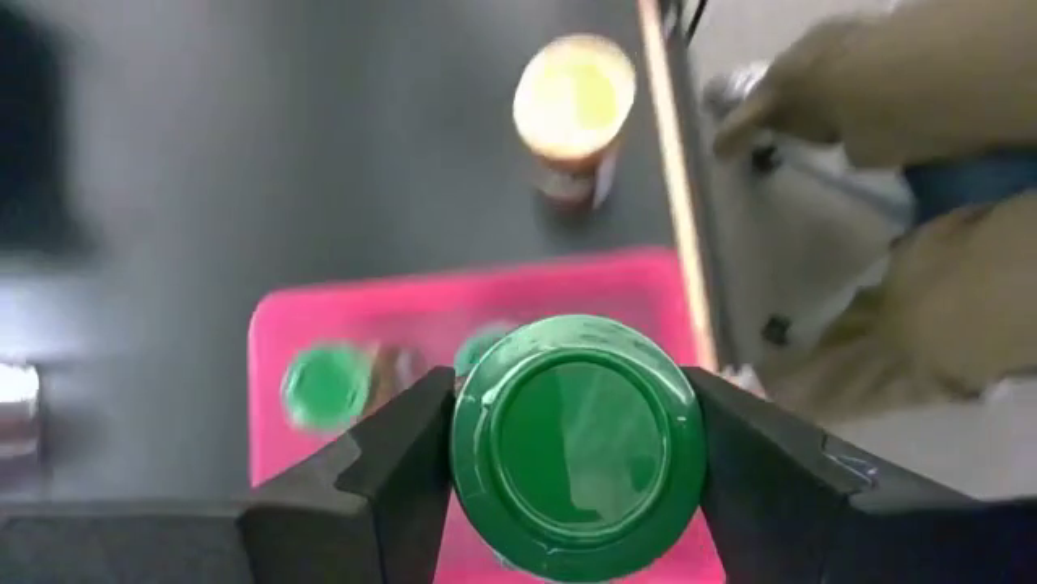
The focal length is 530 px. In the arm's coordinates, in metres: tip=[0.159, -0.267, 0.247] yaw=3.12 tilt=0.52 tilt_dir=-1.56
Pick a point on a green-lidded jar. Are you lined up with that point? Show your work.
Green-lidded jar: at (577, 438)
Spot straight below the gripper: (571, 388)
Offset right in the image ≈ -0.001 m
Offset up in the image ≈ -0.008 m
Image right, in the arm's axes = (cos(yaw), sin(yaw)) = (cos(3.12), sin(3.12)) = (-1.000, 0.022)
Image up, in the arm's axes = (-sin(yaw), cos(yaw)) = (-0.022, -1.000)
Move = offset right * image right + offset up * image up = -0.001 * (-1.000, 0.022) + (-0.008) * (-0.022, -1.000) = (0.001, 0.008) m
New position = tip + move = (0.159, -0.267) + (0.001, 0.008) = (0.160, -0.259) m
Length of the move = sqrt(0.001^2 + 0.008^2) = 0.008 m
Lined up (within 0.02 m)? 0.008 < 0.02, so yes
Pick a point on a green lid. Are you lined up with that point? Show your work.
Green lid: at (326, 383)
Spot straight below the gripper: (571, 388)
Offset right in the image ≈ -0.113 m
Offset up in the image ≈ 0.004 m
Image right, in the arm's axes = (cos(yaw), sin(yaw)) = (cos(3.12), sin(3.12)) = (-1.000, 0.022)
Image up, in the arm's axes = (-sin(yaw), cos(yaw)) = (-0.022, -1.000)
Move = offset right * image right + offset up * image up = -0.113 * (-1.000, 0.022) + 0.004 * (-0.022, -1.000) = (0.113, -0.006) m
New position = tip + move = (0.159, -0.267) + (0.113, -0.006) = (0.272, -0.273) m
Length of the move = sqrt(0.113^2 + (-0.006)^2) = 0.113 m
Lined up (within 0.02 m)? 0.113 >= 0.02, so no
